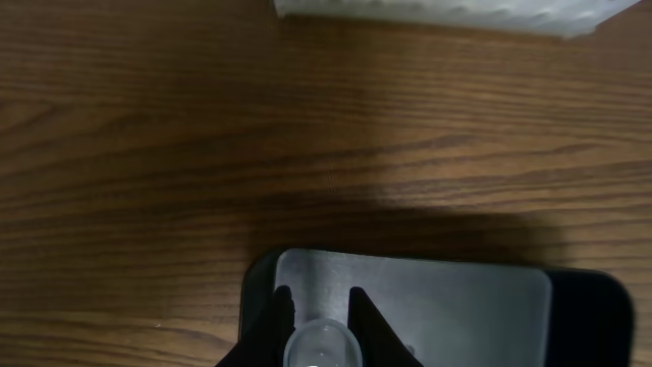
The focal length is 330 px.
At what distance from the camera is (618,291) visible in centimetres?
15.6

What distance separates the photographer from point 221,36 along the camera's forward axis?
0.195 meters

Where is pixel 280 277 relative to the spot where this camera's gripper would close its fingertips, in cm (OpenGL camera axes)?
(-2.3, -1.8, -9.3)

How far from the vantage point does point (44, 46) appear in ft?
0.637

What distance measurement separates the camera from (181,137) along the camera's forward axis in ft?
0.639

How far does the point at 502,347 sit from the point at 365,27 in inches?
8.15

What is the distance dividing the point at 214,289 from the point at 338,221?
0.277ft

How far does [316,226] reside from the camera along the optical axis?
7.71 inches

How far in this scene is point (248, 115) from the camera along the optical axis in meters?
0.195

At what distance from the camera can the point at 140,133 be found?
19.5 centimetres

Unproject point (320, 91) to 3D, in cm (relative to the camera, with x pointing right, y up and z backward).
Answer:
(0.0, 5.5, -19.6)

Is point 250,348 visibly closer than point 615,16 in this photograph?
Yes

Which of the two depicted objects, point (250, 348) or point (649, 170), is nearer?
point (250, 348)

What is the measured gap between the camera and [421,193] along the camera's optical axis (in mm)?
196

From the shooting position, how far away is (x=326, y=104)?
196 millimetres

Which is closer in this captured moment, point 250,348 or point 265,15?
point 250,348

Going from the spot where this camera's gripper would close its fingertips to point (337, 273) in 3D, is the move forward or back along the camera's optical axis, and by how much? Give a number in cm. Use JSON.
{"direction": "forward", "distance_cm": 9.4}

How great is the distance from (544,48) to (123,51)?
9.92 inches

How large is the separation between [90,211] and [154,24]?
11.7 centimetres

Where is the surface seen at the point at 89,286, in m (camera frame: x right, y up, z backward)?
(-0.138, -0.061, -0.195)

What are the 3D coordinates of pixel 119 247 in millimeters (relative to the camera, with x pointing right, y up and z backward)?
(-119, -37, -195)

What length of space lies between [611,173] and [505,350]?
12.4 centimetres

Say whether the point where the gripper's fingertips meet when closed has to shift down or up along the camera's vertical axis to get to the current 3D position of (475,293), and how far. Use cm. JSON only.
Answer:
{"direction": "down", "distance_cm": 2.8}

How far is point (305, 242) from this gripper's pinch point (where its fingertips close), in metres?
0.099

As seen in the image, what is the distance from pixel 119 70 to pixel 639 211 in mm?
323
